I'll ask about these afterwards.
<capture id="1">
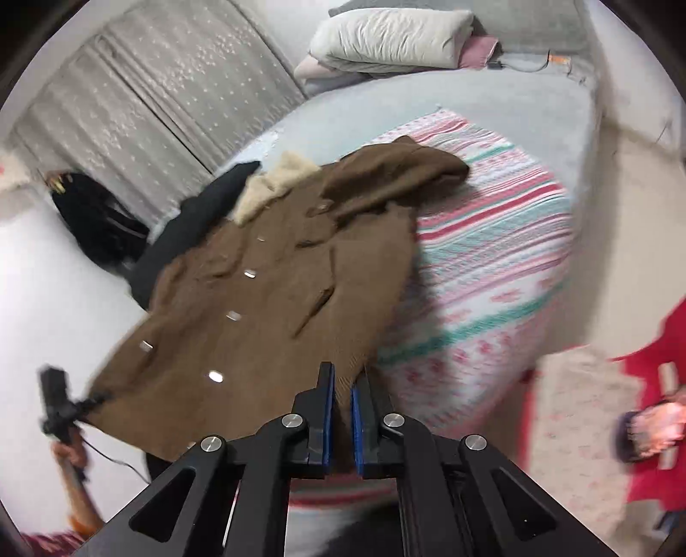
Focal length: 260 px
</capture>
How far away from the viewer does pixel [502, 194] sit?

34.4 centimetres

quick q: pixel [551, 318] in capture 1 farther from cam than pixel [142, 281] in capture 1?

No

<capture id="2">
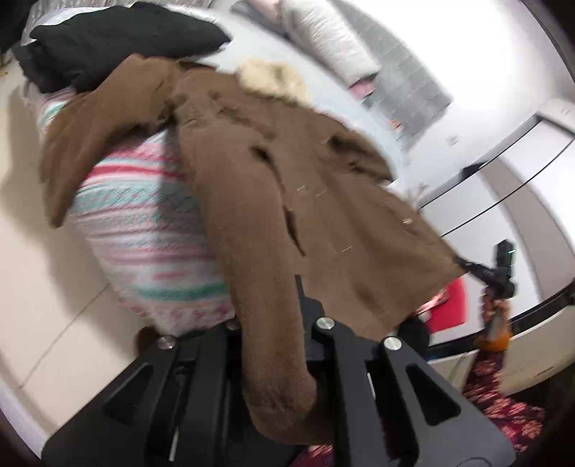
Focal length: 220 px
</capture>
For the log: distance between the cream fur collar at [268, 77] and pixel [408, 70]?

165.9 centimetres

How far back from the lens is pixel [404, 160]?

109.0 centimetres

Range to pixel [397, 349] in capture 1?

29.8 centimetres

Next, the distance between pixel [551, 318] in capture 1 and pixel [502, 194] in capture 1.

20.5 centimetres

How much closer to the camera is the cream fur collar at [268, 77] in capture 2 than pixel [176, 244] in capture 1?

29.6 centimetres

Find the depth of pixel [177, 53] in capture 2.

35.8 centimetres

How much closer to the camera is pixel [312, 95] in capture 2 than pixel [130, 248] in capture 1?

83.4 centimetres

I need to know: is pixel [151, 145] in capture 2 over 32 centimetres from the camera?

No

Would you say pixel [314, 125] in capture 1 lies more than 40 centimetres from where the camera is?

Yes

